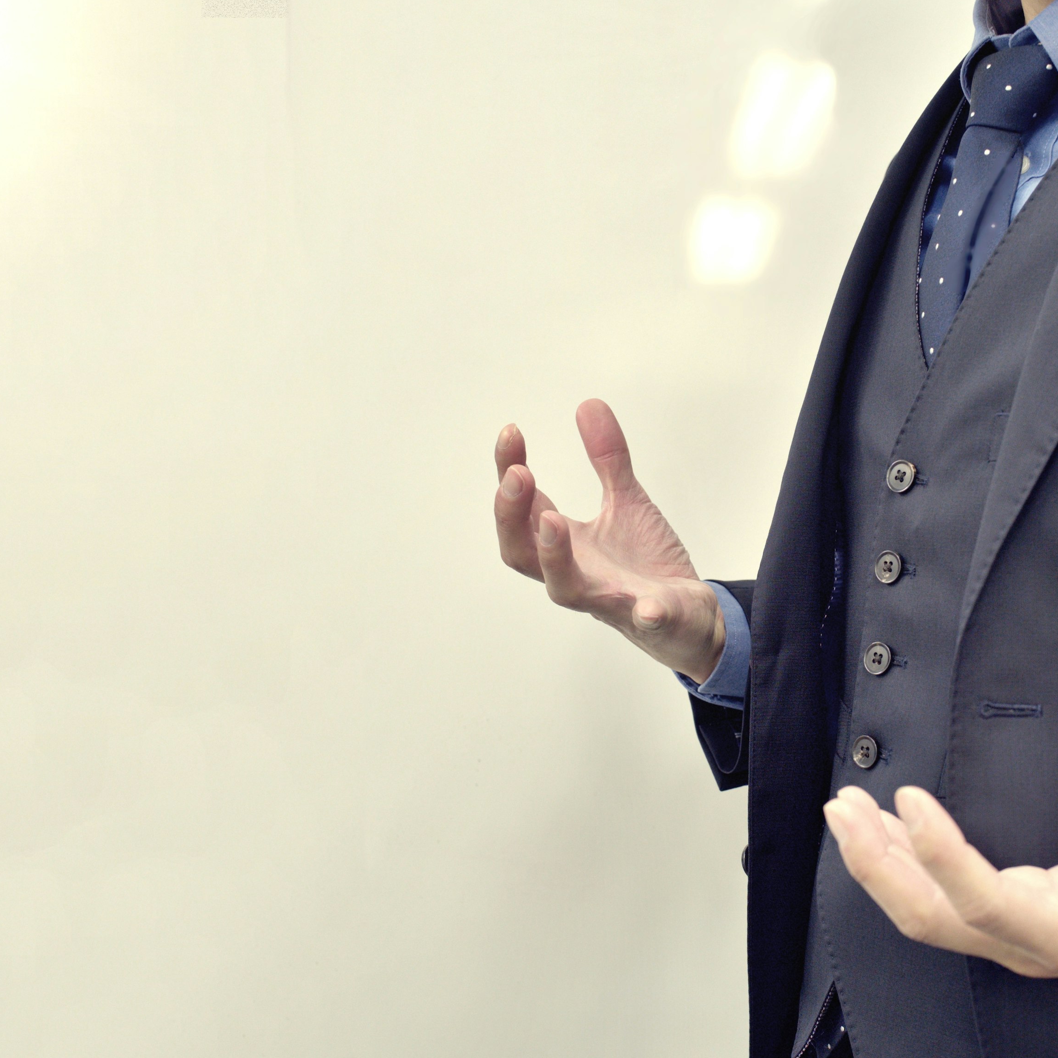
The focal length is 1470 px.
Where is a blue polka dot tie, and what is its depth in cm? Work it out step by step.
Pixel: (977, 176)
Edges: (924, 352), (1023, 48)
Span in pixels = √((1023 − 924)² + (352 − 48)²) = 320 px
True span ≈ 17.1 cm
Distance = focal length × true span / span in pixels = 1470 × 17.1 / 320 = 78.6 cm
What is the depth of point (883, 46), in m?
1.15
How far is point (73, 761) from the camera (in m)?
1.08
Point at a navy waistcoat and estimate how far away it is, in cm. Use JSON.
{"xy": [901, 659], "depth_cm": 75.3}
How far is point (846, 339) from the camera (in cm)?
84.4
